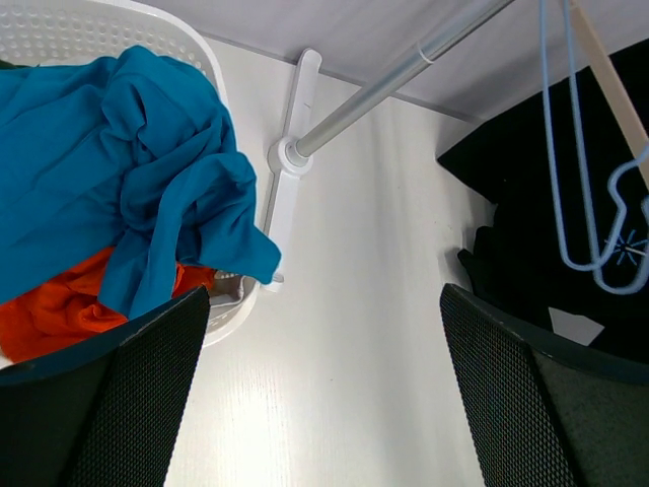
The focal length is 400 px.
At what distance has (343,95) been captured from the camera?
2.086 feet

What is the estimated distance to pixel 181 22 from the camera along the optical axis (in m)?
0.426

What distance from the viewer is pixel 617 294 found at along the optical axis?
549 millimetres

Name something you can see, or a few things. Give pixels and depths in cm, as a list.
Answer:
- white plastic basket [61,26]: 38.5 cm

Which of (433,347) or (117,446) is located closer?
(117,446)

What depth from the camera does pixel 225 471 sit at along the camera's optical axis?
40.6cm

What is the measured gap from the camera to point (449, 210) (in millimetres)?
691

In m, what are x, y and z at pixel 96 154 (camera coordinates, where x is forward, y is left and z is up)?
(0.303, 0.177, 0.067)

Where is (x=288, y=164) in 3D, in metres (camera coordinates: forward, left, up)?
(0.517, 0.050, 0.101)

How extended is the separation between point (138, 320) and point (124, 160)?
0.256 meters

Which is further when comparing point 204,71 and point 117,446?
point 204,71

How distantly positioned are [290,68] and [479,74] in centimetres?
33.0

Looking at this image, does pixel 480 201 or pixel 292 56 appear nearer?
pixel 292 56

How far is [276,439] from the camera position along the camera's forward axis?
17.35 inches

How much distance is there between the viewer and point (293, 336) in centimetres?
48.4

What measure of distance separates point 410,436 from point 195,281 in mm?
363

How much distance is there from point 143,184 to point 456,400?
0.521m

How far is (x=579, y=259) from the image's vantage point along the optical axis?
0.592m
